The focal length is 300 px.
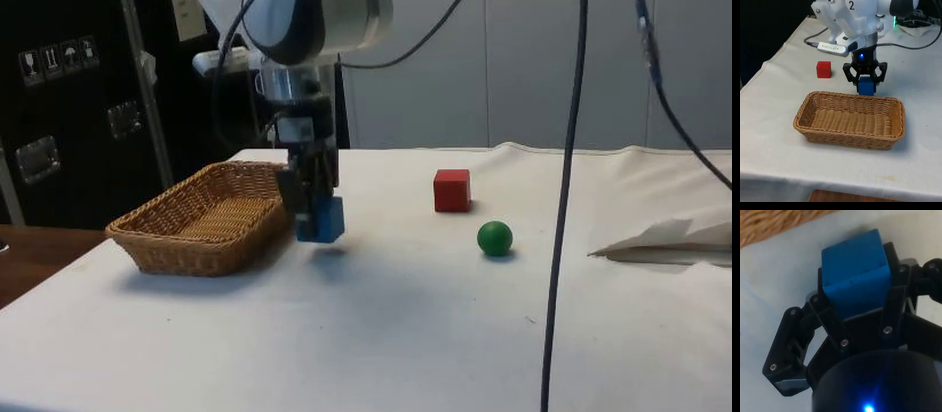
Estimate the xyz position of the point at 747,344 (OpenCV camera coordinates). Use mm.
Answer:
(-121, 44, 390)

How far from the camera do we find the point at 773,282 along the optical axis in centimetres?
31.3

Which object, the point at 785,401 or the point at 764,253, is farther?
the point at 785,401

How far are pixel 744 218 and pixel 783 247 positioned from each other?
7.4 centimetres

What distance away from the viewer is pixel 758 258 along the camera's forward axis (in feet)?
0.957

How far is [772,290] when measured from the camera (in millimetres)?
321

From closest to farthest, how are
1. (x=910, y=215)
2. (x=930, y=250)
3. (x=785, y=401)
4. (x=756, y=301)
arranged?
(x=910, y=215) → (x=930, y=250) → (x=756, y=301) → (x=785, y=401)

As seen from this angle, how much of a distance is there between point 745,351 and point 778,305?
4.08 inches

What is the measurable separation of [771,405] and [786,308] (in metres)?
0.239

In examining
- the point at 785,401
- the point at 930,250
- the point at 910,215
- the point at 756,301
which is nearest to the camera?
the point at 910,215

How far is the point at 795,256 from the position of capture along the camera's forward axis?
11.39 inches

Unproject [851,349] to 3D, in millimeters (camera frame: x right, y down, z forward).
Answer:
(5, 17, 138)

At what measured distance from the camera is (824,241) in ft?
0.911

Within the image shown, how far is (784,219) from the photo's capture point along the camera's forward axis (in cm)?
19.7

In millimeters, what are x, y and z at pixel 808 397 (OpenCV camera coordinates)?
(-52, 137, 486)

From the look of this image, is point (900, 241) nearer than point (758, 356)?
Yes

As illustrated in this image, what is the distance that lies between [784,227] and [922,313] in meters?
0.201

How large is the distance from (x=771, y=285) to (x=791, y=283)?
2.2 cm

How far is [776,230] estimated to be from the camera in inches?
7.96

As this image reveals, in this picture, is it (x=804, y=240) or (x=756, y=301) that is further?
(x=756, y=301)

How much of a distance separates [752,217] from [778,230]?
20 millimetres

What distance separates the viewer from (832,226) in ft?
0.875

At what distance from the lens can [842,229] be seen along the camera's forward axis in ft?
0.884
